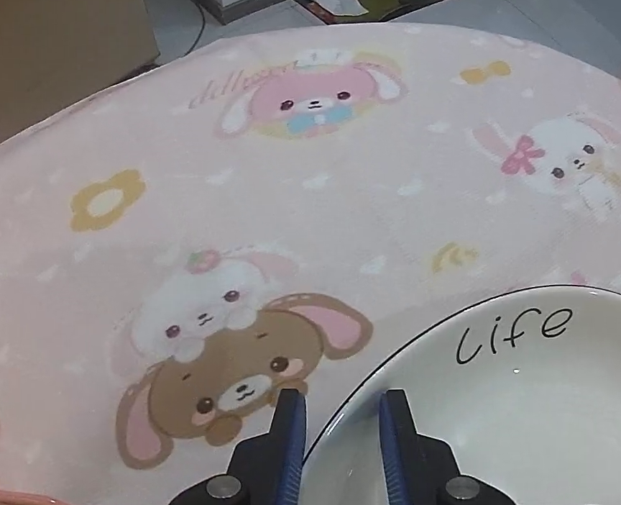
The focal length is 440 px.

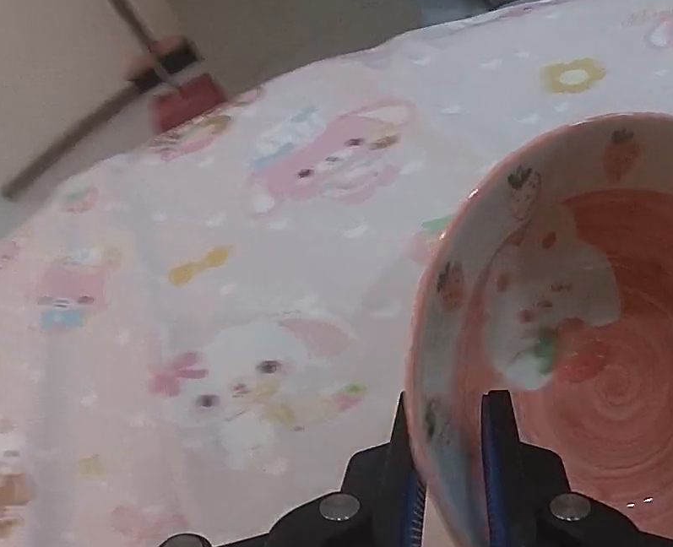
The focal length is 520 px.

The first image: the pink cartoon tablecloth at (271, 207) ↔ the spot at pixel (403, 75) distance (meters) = 0.10
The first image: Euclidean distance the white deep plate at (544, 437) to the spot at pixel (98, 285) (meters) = 0.18
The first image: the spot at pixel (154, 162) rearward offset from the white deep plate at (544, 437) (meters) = 0.05
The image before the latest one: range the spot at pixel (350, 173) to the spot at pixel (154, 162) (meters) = 0.08
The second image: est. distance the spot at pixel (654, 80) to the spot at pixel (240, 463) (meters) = 0.27
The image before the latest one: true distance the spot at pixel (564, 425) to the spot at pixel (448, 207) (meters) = 0.10
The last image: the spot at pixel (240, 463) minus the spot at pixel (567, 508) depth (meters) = 0.13
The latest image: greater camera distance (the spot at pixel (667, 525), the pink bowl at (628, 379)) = pink bowl at (628, 379)
